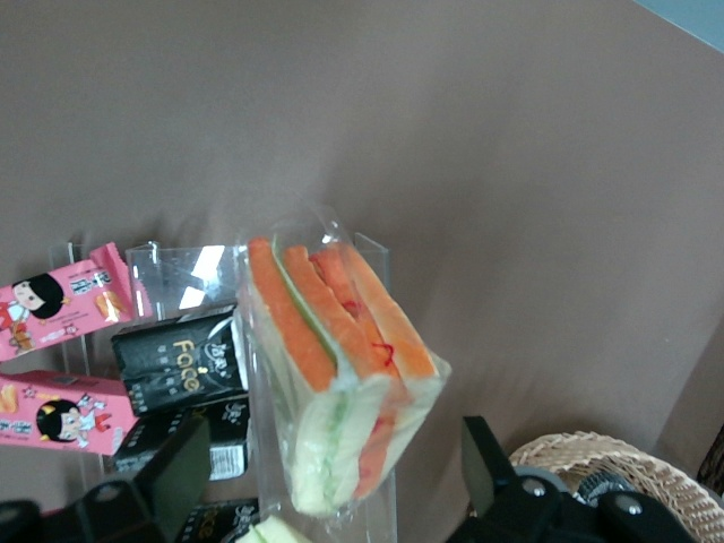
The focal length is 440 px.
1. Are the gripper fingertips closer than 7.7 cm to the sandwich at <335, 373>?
Yes.
